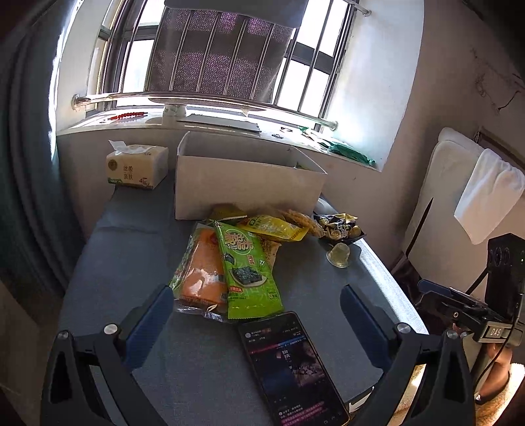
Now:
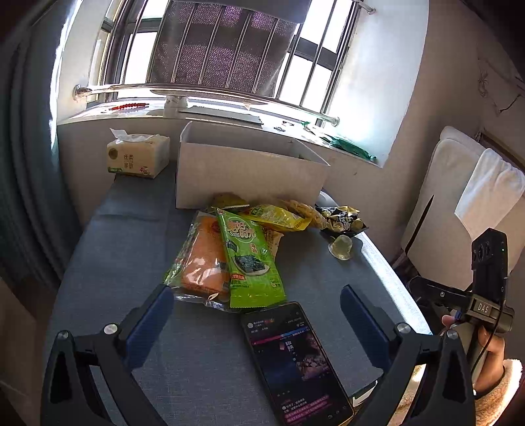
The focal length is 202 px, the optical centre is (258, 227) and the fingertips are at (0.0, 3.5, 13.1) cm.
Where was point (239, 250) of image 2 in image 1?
[236, 263]
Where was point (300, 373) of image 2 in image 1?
[296, 380]
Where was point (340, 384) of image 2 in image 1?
[336, 391]
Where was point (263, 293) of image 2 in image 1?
[261, 304]
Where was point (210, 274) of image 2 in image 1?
[209, 286]
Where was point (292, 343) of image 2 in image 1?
[289, 351]
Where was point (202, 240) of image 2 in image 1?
[201, 252]
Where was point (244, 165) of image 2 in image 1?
[241, 176]
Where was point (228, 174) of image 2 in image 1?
[226, 185]
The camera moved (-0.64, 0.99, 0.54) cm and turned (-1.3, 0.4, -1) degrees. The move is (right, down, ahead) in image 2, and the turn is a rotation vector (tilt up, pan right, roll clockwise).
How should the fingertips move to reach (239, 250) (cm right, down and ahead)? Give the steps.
In image 1: (236, 263)
Lens distortion: small
With the camera's turn undone = (236, 263) rotated by (1.3, -0.4, 1) degrees = (234, 258)
Parallax in y = 258 - 250 = 8 px, too small to triangulate
Depth by eye ≈ 23.7 cm
Right of the camera = (x - centre x) · depth / focal length = (239 - 258) · 23.7 / 202 = -2.2 cm
Down from the camera = (y - centre y) · depth / focal length = (250 - 227) · 23.7 / 202 = 2.7 cm
From the fingertips = (right, down, depth) - fingertips = (-2.2, 2.7, 23.7) - (0.0, 3.5, 13.1) = (-2.2, -0.8, 10.6) cm
Between the fingers? no
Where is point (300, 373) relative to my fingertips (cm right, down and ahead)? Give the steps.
In image 1: (296, 380)
Lens distortion: too large to triangulate
Depth by eye ≈ 16.0 cm
Right of the camera ≈ 4.2 cm
Down from the camera ≈ 14.6 cm
From the fingertips = (right, down, depth) - fingertips = (4.2, 14.6, 16.0) - (0.0, 3.5, 13.1) = (4.2, 11.1, 2.9) cm
Between the fingers? no
